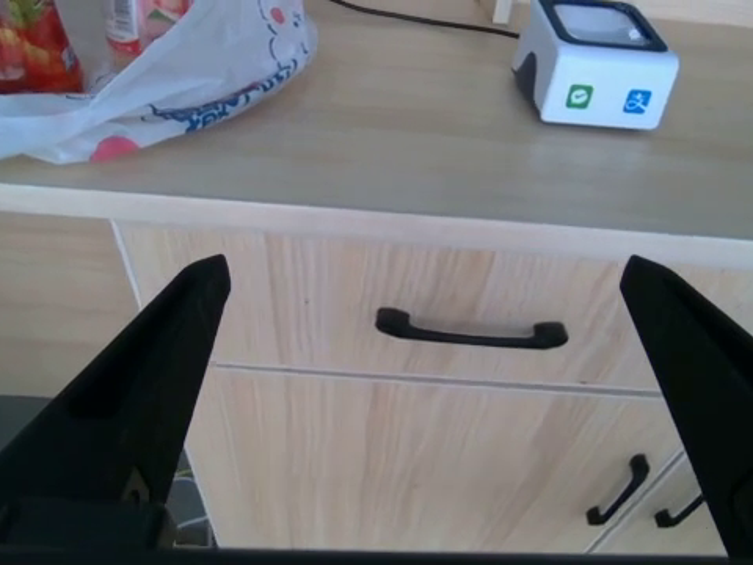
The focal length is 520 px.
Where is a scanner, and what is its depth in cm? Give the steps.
Location: (596, 76)
Opposite edges: (514, 56), (678, 70)
Size in the image = √((678 - 514)² + (70 - 56)²) = 165 px
Real size ≈ 12.8 cm
Distance from the camera = focal length · real size / size in the image = 520 · 12.8 / 165 = 40.3 cm
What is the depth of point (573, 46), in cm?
36.8
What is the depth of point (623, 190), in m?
0.337
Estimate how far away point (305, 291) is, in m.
0.335
